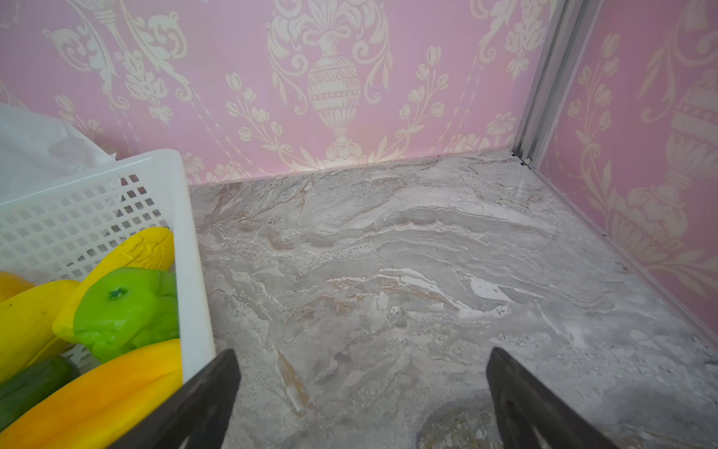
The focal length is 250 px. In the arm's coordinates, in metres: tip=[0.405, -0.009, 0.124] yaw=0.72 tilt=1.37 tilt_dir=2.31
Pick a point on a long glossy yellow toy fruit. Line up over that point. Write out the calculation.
Long glossy yellow toy fruit: at (135, 250)
Spot straight below the gripper: (376, 445)
Gap right in the image ~ -0.203 m
Gap up in the image ~ 0.120 m
Image right, in the arm's axes = (cos(yaw), sin(yaw)) = (cos(0.72), sin(0.72)) = (0.752, 0.659)
Image up, in the arm's axes = (-sin(yaw), cos(yaw)) = (-0.659, 0.752)
Move = gap right * image right + gap up * image up = -0.203 * (0.752, 0.659) + 0.120 * (-0.659, 0.752) = (-0.232, -0.044) m
New position = tip + move = (0.405, -0.009) + (-0.232, -0.044) = (0.173, -0.053) m
Length of the move = sqrt((-0.232)**2 + (-0.044)**2) = 0.236 m
Lined up before moving (within 0.02 m)? 0.236 >= 0.02, so no
